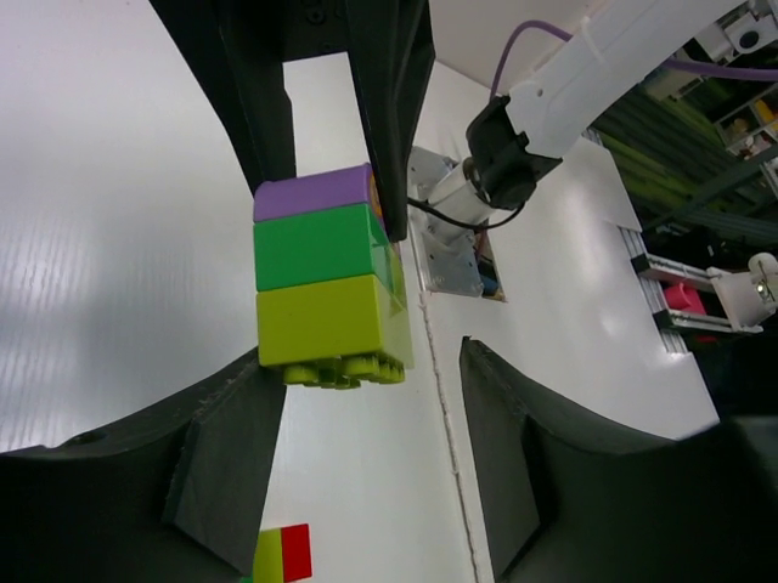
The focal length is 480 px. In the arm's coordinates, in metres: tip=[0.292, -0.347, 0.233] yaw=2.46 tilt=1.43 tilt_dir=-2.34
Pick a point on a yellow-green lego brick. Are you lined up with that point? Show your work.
Yellow-green lego brick: pixel (336, 318)
Where the gripper would land if lowered straight down: (372, 351)
Offset right in the picture ≈ -0.024 m
Offset up in the picture ≈ -0.007 m, after correcting for the viewing angle (in raw pixels, the point is above the landing spot)
Picture right, in the arm's axes = (cos(yaw), sin(yaw)) = (cos(2.46), sin(2.46)) = (-0.777, 0.630)
Picture up, in the arm's axes = (-sin(yaw), cos(yaw)) = (-0.630, -0.777)
Move = offset right · picture right + offset up · picture up = -0.024 · (-0.777, 0.630) + (-0.007) · (-0.630, -0.777) = (0.023, -0.010) m
Goal = tip + move = (0.292, -0.347) + (0.023, -0.010) = (0.315, -0.357) m
Distance to move = √(0.023² + (-0.010)²) = 0.025 m
Lined up (within 0.02 m)? 0.025 ≥ 0.02, so no
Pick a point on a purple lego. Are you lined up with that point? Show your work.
Purple lego: pixel (347, 187)
Where the gripper would land if lowered straight down: (372, 351)
Offset right in the picture ≈ -0.026 m
Offset up in the picture ≈ 0.029 m
Picture right, in the arm's axes = (cos(yaw), sin(yaw)) = (cos(2.46), sin(2.46)) = (-0.777, 0.630)
Picture up, in the arm's axes = (-sin(yaw), cos(yaw)) = (-0.630, -0.777)
Move = offset right · picture right + offset up · picture up = -0.026 · (-0.777, 0.630) + 0.029 · (-0.630, -0.777) = (0.002, -0.039) m
Goal = tip + move = (0.292, -0.347) + (0.002, -0.039) = (0.294, -0.386) m
Distance to move = √(0.002² + (-0.039)²) = 0.039 m
Lined up (within 0.02 m)? 0.039 ≥ 0.02, so no
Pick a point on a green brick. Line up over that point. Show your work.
Green brick: pixel (333, 243)
Where the gripper would land if lowered straight down: (372, 351)
Offset right in the picture ≈ -0.027 m
Offset up in the picture ≈ 0.013 m
Picture right, in the arm's axes = (cos(yaw), sin(yaw)) = (cos(2.46), sin(2.46)) = (-0.777, 0.630)
Picture up, in the arm's axes = (-sin(yaw), cos(yaw)) = (-0.630, -0.777)
Move = offset right · picture right + offset up · picture up = -0.027 · (-0.777, 0.630) + 0.013 · (-0.630, -0.777) = (0.013, -0.027) m
Goal = tip + move = (0.292, -0.347) + (0.013, -0.027) = (0.305, -0.374) m
Distance to move = √(0.013² + (-0.027)²) = 0.030 m
Already lined up (within 0.02 m)? 0.030 ≥ 0.02, so no
